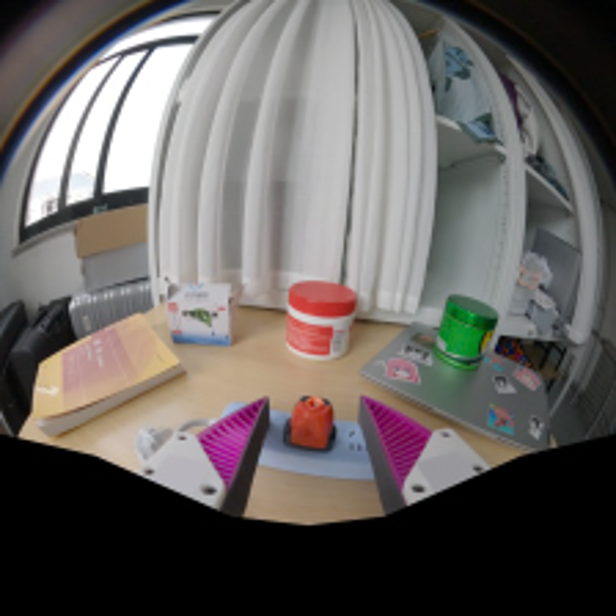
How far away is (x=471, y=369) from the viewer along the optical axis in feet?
0.944

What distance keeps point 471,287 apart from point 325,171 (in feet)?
1.626

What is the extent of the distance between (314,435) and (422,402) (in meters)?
0.152

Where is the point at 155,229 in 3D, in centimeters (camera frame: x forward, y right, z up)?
(40.9, -32.1, 16.3)

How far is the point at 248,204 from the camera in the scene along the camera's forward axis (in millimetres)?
333

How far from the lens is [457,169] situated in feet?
1.857

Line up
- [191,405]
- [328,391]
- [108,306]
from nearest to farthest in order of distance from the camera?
[191,405] → [328,391] → [108,306]

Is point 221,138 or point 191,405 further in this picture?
point 221,138

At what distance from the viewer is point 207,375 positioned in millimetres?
274

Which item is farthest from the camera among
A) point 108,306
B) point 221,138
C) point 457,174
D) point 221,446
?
point 457,174

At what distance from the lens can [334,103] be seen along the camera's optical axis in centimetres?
30.2

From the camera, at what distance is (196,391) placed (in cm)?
24.4

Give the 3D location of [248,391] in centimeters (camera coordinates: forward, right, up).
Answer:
(25.9, -6.8, -9.7)

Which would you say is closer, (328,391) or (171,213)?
(328,391)

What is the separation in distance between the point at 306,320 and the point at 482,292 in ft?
1.591

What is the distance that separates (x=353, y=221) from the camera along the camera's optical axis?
0.335 m

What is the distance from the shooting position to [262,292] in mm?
393

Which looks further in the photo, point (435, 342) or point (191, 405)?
point (435, 342)

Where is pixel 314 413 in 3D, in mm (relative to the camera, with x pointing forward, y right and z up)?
(148, 4, -70)

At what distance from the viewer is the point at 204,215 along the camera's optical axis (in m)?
0.339

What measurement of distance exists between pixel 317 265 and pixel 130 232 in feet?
1.897

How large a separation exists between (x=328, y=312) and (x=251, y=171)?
0.782 ft

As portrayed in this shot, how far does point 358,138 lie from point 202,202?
26.4 cm
